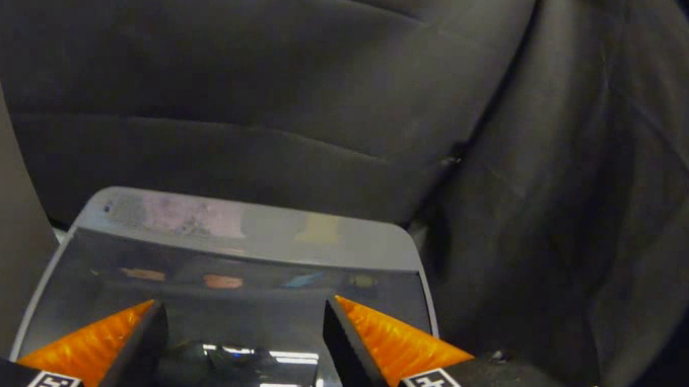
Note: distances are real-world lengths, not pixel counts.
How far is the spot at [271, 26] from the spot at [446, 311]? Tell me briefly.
Best guess: 91.7 centimeters.
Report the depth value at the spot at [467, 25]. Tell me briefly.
61.6 centimeters or so.
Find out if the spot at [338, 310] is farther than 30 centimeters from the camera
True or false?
False
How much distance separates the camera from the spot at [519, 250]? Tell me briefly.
Close to 70.6 centimeters.
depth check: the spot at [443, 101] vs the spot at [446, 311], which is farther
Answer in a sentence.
The spot at [446, 311] sits farther back.
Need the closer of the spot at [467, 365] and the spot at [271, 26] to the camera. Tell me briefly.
The spot at [467, 365], I think.
